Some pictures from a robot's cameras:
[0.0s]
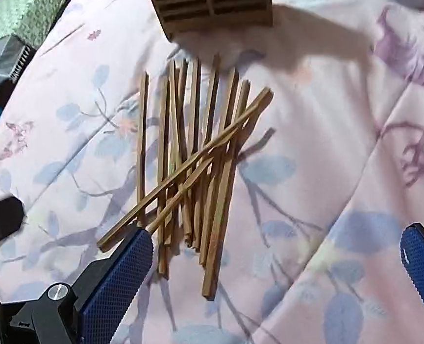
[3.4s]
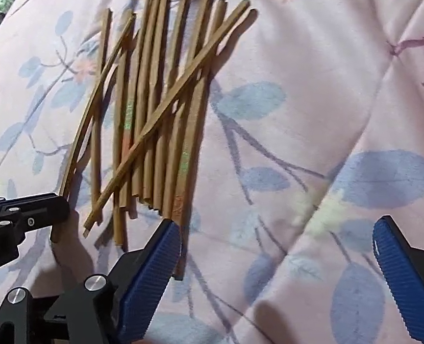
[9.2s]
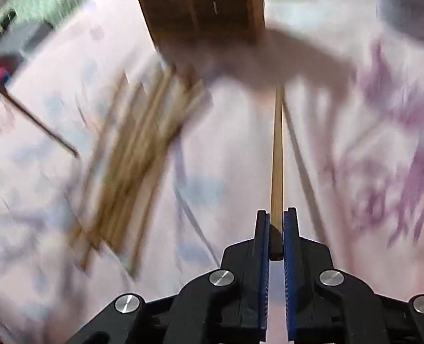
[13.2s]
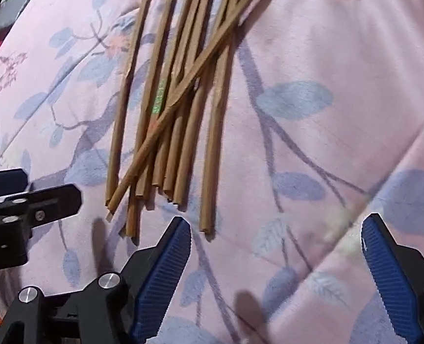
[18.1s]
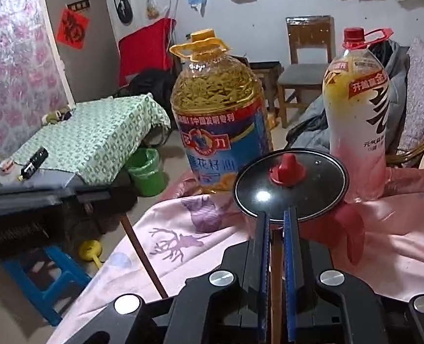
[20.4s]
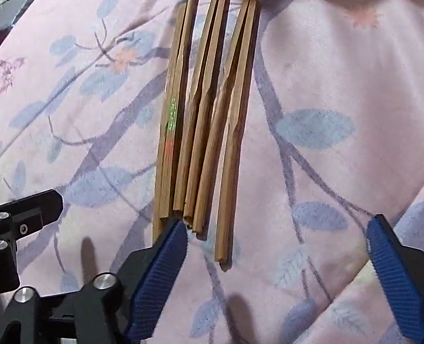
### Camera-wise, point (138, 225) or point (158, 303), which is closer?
Point (158, 303).

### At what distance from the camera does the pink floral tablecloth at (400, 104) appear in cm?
15.1 cm.

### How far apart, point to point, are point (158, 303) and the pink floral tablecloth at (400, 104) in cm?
16.5 cm.

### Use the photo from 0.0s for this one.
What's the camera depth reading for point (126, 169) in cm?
29.2 cm.

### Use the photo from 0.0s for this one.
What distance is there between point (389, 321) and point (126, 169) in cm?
26.5 cm.

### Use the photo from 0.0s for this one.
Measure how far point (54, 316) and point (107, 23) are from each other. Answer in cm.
47.4 cm.

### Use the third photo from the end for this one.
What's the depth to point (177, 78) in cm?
19.8 cm.

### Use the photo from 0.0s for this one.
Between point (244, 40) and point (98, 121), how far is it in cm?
19.5 cm.

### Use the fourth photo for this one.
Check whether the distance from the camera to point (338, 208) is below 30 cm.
Yes.

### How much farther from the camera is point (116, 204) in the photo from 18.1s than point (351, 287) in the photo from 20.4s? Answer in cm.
4.4 cm.

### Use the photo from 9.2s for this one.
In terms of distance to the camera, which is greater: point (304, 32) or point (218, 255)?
Point (304, 32).

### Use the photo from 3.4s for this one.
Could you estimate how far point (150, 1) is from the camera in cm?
25.1 cm.

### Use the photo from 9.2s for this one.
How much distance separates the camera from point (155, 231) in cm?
23.9 cm.

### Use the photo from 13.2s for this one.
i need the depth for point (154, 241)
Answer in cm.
16.9 cm.

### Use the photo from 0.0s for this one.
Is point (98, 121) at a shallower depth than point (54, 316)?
No.

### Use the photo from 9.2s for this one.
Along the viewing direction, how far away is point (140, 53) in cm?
37.3 cm.

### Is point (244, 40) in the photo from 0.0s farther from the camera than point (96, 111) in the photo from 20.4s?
Yes.

